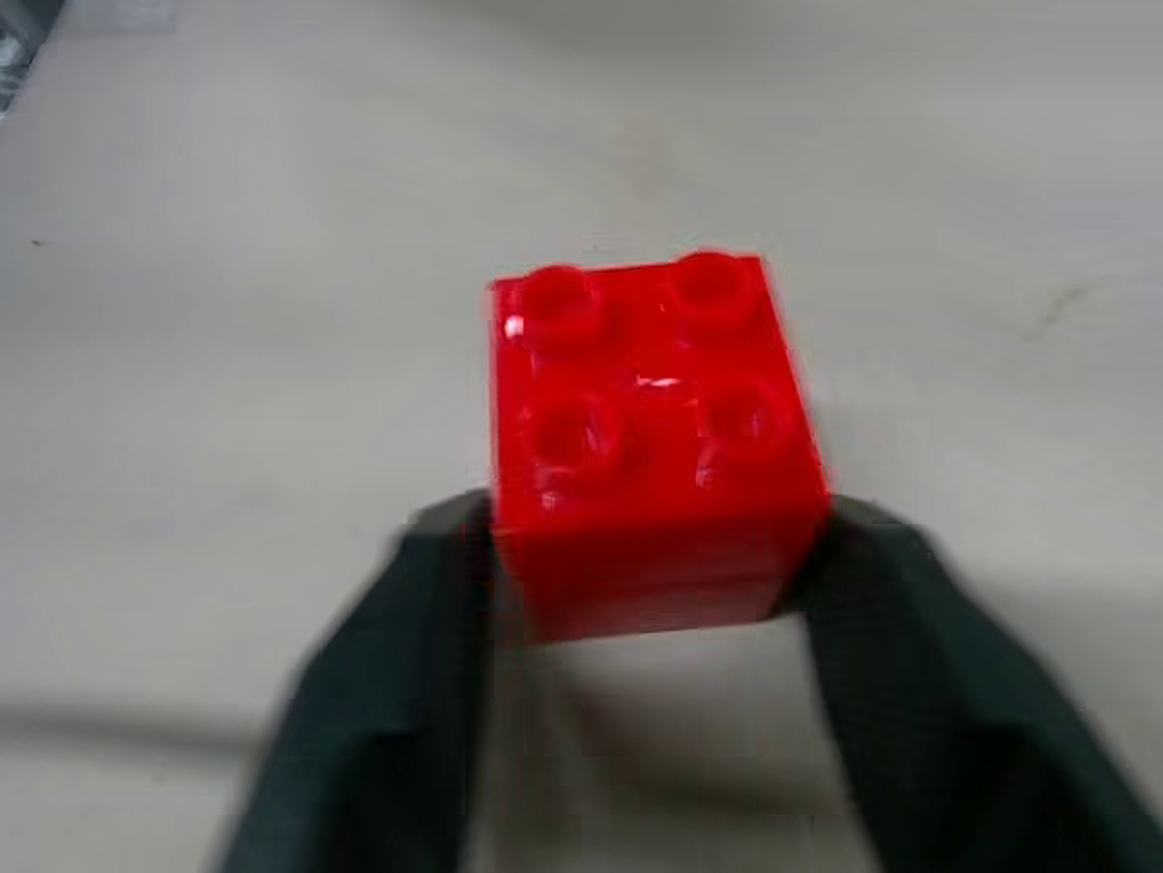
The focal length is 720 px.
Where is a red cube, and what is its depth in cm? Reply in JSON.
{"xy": [660, 490], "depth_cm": 7.4}
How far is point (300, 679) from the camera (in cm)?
6.5
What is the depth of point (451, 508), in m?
0.096
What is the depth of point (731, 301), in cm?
8.3
